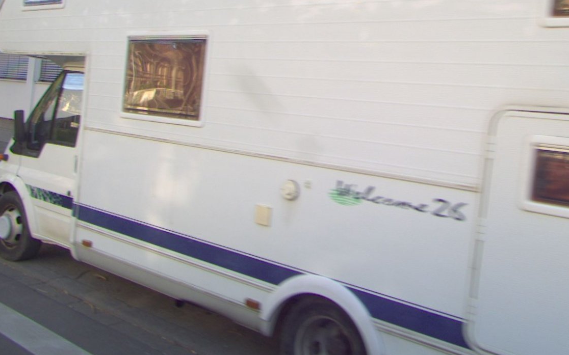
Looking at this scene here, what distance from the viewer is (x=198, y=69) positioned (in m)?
3.52

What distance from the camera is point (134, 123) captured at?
13.0 ft

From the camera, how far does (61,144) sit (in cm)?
484

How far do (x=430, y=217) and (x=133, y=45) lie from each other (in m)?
2.69

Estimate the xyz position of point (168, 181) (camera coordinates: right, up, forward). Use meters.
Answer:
(-0.79, -0.02, 3.69)

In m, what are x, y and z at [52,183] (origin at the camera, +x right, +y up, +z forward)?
(-2.05, -0.04, 4.95)

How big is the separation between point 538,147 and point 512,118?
0.61 ft

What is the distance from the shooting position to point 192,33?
355 centimetres

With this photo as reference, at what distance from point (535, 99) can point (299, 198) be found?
1.40m

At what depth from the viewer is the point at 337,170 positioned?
2.77 meters

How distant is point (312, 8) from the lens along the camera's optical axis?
286 centimetres

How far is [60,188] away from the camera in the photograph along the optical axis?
4851 mm

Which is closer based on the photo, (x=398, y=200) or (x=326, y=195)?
(x=398, y=200)

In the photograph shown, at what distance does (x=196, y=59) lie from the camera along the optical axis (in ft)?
11.6

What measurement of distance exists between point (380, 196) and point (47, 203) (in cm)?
355

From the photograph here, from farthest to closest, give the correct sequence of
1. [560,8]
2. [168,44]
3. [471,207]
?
[168,44]
[471,207]
[560,8]

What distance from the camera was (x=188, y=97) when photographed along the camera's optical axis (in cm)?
360

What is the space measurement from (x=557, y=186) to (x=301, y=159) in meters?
1.42

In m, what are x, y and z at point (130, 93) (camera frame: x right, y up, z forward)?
(-1.14, 0.62, 4.03)

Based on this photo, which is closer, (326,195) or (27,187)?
(326,195)

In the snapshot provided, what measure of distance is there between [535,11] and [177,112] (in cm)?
247

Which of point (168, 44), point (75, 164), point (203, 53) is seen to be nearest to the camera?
point (203, 53)

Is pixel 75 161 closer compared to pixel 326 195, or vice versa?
pixel 326 195
